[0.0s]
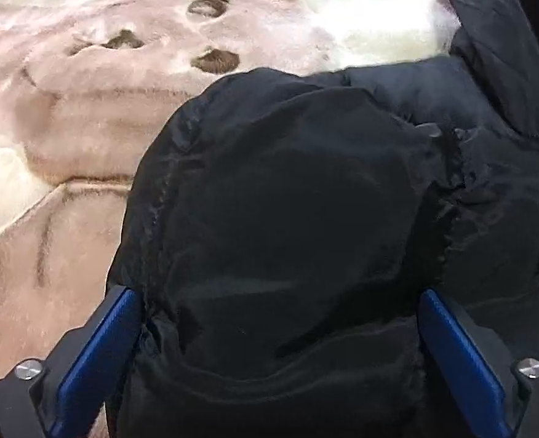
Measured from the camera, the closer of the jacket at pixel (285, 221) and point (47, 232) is the jacket at pixel (285, 221).
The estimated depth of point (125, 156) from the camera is 19 centimeters.
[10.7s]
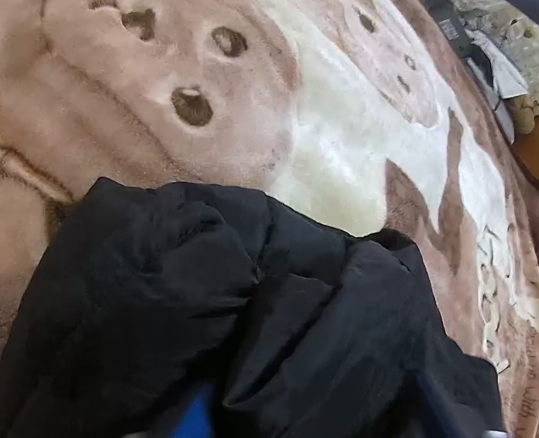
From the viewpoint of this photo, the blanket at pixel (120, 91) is 17 centimeters away.
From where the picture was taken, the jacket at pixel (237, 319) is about 11 centimeters away.
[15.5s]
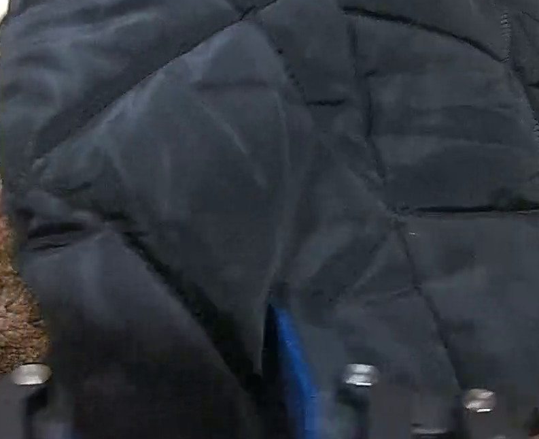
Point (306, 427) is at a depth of 7 centimeters.
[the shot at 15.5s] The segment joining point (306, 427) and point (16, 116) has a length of 9 centimeters.
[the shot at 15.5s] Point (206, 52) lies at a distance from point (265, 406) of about 9 centimeters.
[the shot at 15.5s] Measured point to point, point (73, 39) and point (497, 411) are 12 centimeters apart.
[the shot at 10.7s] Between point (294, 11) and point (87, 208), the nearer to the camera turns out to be point (87, 208).
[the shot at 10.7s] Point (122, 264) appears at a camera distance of 11 centimeters.
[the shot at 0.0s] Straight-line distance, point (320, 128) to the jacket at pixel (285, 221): 3 centimeters.
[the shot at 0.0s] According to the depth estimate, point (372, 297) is 10 centimeters from the camera.
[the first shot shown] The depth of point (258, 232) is 10 centimeters.
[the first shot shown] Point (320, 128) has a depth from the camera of 10 centimeters.
